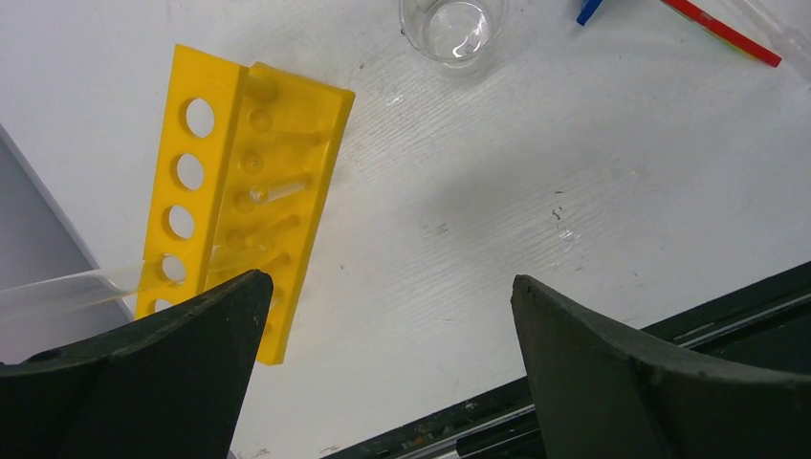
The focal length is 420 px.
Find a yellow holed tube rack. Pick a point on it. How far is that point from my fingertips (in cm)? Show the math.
Where the fingertips would meet: at (388, 281), depth ≈ 14.9 cm
Yellow holed tube rack: at (266, 153), depth ≈ 30.7 cm
Ahead = object depth - fingertip depth = 30.7 - 14.9 = 15.8 cm
Right of the fingertips ≈ -9.7 cm
Down from the fingertips ≈ -7.7 cm
Total distance = √(ahead² + right² + down²) = √(15.8² + (-9.7)² + (-7.7)²) = 20.1 cm
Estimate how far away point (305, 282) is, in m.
0.344
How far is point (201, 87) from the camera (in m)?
0.223
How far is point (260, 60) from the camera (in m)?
0.306
